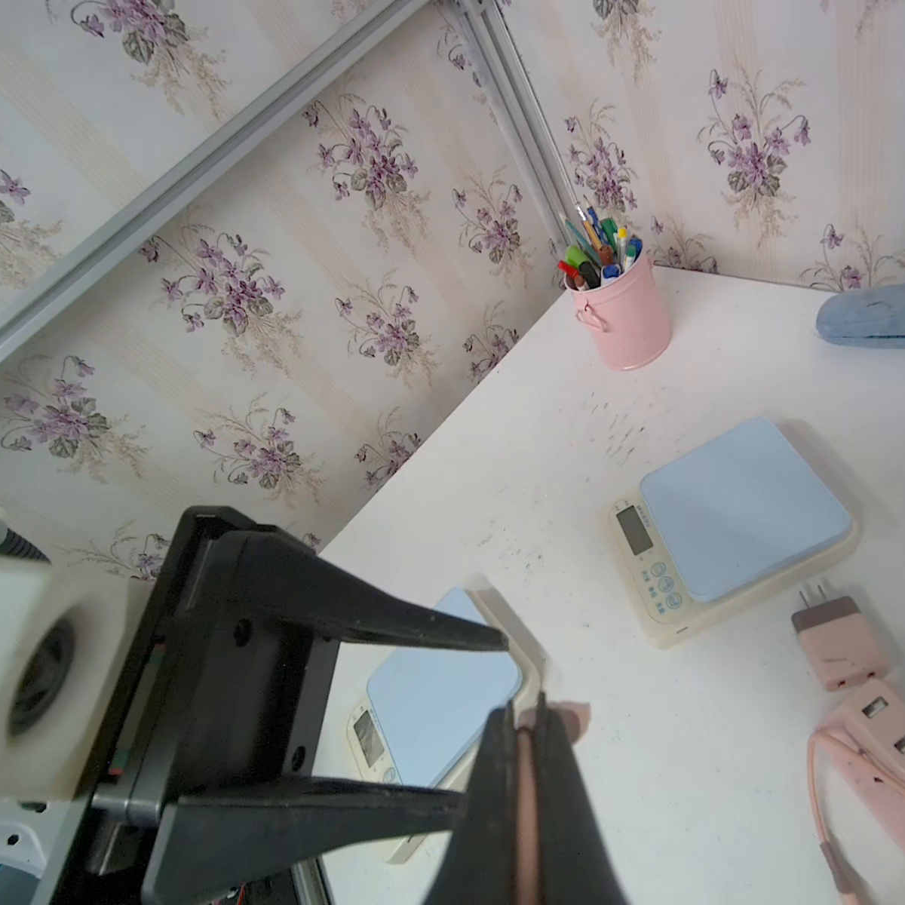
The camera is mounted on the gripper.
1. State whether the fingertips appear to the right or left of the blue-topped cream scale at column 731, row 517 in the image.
Left
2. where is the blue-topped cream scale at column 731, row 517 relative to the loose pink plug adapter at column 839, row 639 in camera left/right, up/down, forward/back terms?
Left 3.8 centimetres, up 6.4 centimetres, forward 7.7 centimetres
